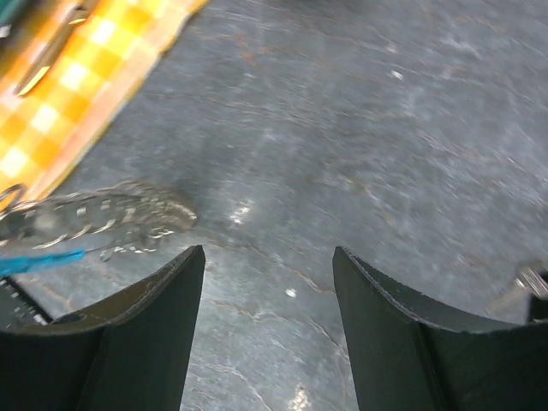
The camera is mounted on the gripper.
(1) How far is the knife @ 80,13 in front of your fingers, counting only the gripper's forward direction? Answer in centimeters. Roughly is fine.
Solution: Approximately 29 cm
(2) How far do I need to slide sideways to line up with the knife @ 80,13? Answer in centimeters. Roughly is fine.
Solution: Left: 19 cm
